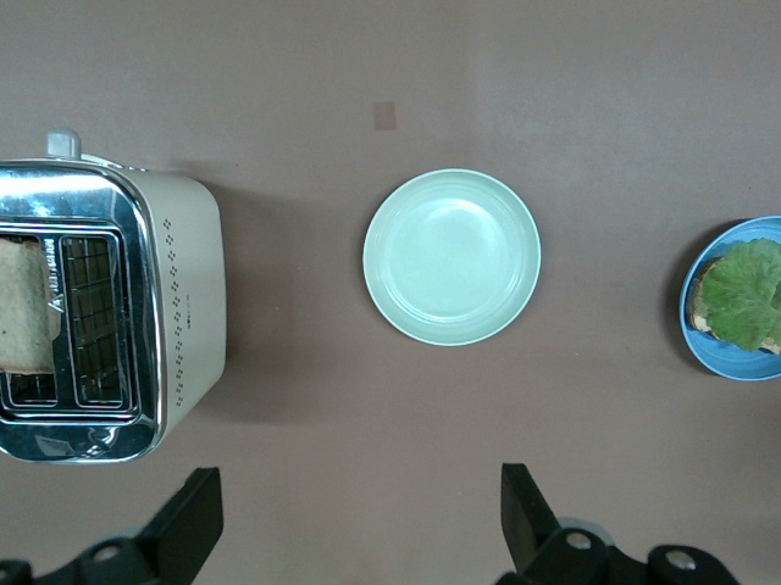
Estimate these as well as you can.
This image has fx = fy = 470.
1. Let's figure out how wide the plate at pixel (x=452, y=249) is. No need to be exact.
~20 centimeters.
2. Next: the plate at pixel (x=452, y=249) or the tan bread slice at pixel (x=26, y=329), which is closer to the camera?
The tan bread slice.
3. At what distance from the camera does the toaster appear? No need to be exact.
~36 centimeters.
